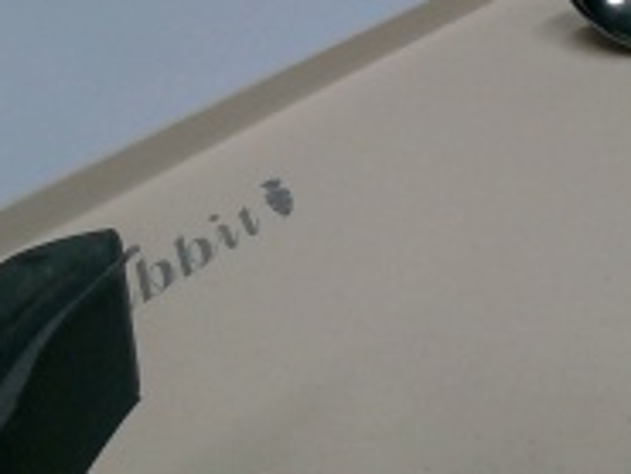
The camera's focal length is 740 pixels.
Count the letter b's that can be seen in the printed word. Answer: There are two letter b's visible.
ok so the point at (578, 240) and the point at (530, 86), which one is further away from the camera in this shot Answer: The point at (530, 86).
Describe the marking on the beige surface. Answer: Grey lettering with a small emblem
Please estimate how far the spot seen at (622, 15) lies from the point at (366, 202). Answer: 158 mm.
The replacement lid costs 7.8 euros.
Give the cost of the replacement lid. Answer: 7.8 euros
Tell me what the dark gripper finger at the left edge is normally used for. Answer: It is normally used for grasping and holding objects.
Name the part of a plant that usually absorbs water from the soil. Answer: The roots usually absorb water from the soil.
